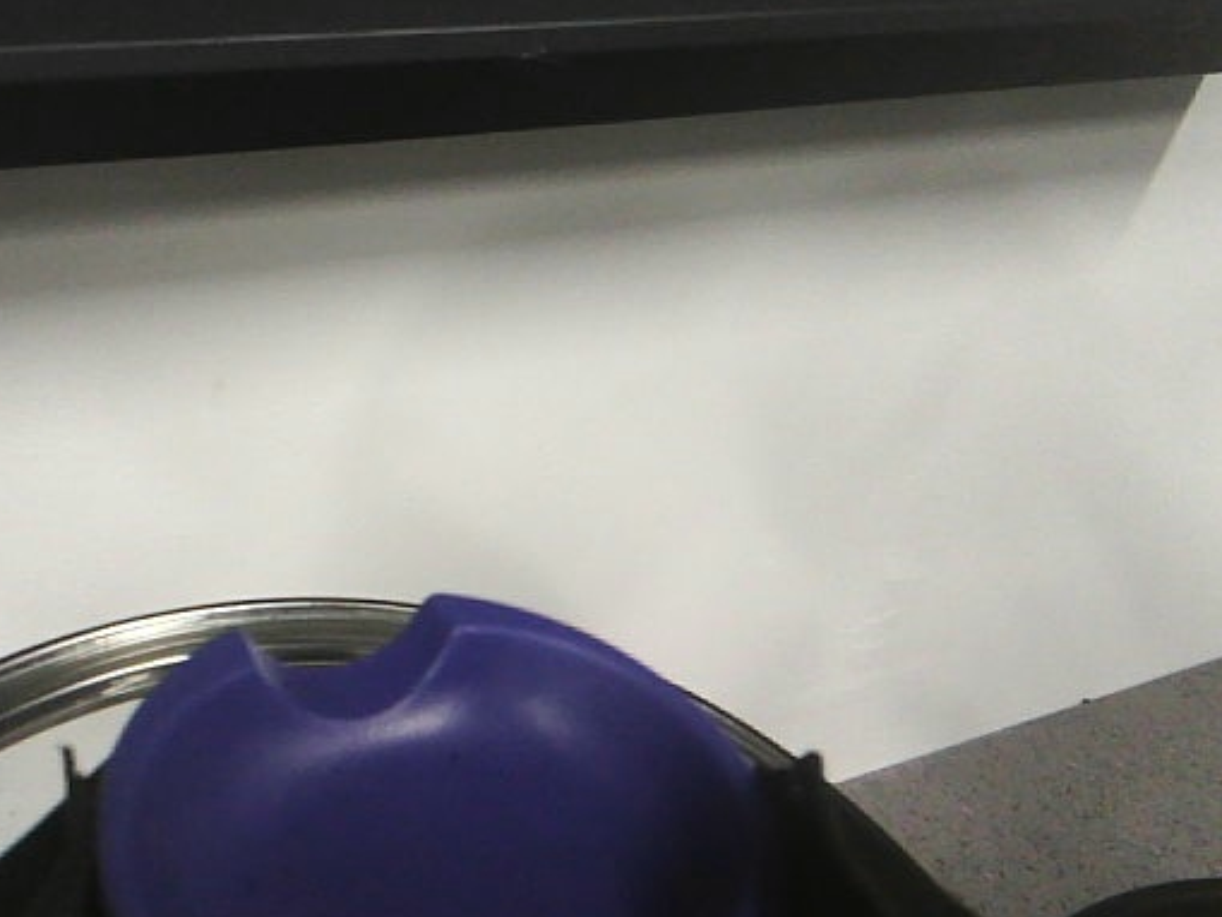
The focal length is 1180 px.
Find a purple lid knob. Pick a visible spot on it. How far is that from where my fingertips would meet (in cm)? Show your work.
Where the fingertips would meet: at (458, 841), depth ≈ 11.6 cm
Purple lid knob: at (438, 882), depth ≈ 10.2 cm
Ahead = object depth - fingertip depth = 10.2 - 11.6 = -1.4 cm
Right of the fingertips ≈ -0.2 cm
Down from the fingertips ≈ -0.1 cm
Straight-line distance = √(ahead² + right² + down²) = √((-1.4)² + (-0.2)² + (-0.1)²) = 1.4 cm
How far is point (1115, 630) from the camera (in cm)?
56.8
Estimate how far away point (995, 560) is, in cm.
51.0
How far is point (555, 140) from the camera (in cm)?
34.4
